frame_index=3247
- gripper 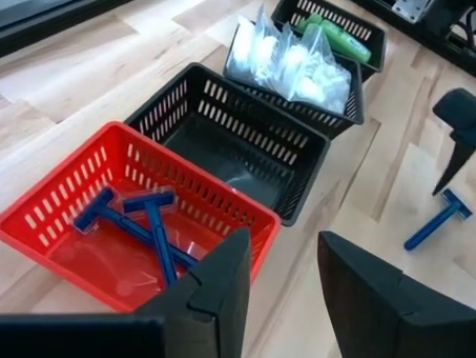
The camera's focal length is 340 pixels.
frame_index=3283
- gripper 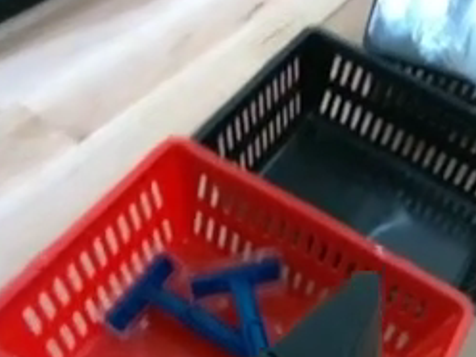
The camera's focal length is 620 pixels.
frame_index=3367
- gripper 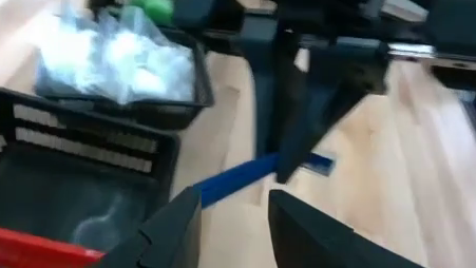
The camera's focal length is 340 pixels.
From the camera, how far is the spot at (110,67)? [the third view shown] 29.1 cm.
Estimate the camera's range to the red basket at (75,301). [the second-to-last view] 27.2 cm.
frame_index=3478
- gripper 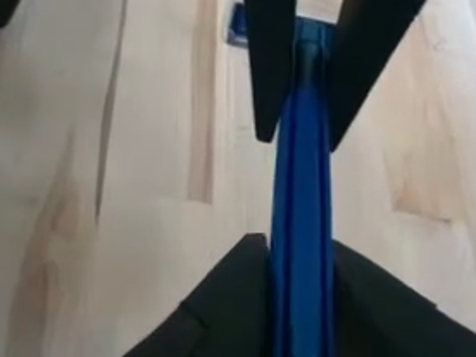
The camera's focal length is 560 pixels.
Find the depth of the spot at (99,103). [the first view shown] 34.8 cm.
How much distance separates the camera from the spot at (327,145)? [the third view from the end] 36.1 cm.
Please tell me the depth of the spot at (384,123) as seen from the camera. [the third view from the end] 34.7 cm.
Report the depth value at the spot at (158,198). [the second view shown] 29.0 cm.
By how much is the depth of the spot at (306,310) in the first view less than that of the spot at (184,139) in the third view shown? 6.5 cm.
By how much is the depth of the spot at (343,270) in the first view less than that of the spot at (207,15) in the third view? 12.3 cm.
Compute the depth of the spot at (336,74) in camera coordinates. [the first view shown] 38.1 cm.
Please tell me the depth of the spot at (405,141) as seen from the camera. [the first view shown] 43.4 cm.
